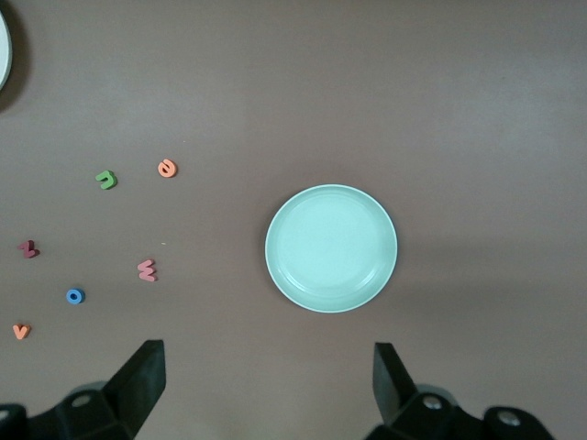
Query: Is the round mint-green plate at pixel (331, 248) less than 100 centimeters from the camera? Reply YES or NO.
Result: YES
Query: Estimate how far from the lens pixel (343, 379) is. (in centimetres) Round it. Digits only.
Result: 59
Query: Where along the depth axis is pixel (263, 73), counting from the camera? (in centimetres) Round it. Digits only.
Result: 52
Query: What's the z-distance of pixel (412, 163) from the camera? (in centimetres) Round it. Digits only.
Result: 53
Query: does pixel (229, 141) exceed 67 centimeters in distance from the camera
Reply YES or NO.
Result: NO
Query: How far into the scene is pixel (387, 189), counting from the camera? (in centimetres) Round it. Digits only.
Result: 54
